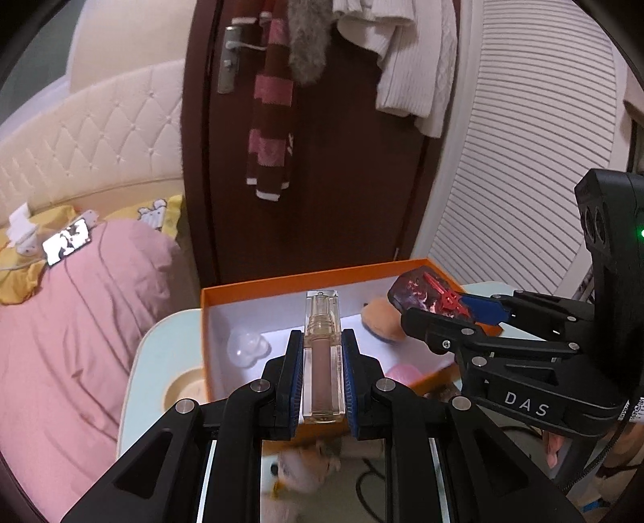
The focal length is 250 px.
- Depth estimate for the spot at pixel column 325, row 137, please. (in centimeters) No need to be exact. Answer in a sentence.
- Measured from the camera, the spot at pixel column 325, row 137 is 61 cm away.
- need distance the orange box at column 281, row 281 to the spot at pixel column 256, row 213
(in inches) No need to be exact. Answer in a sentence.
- Taking depth into account, the orange box at column 281, row 281 and the spot at pixel column 256, row 213 are 21 in apart.
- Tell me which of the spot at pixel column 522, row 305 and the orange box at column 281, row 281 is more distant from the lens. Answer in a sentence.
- In terms of distance to the camera, between the spot at pixel column 522, row 305 and the orange box at column 281, row 281 the larger belongs to the orange box at column 281, row 281.
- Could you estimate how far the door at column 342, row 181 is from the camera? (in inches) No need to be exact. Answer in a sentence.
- The door at column 342, row 181 sits 28 in from the camera.
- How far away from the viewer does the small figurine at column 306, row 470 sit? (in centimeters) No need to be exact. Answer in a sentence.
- From the viewpoint of this photo, the small figurine at column 306, row 470 is 11 cm away.
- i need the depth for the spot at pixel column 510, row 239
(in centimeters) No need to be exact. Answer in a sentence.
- From where the picture was taken, the spot at pixel column 510, row 239 is about 53 cm away.
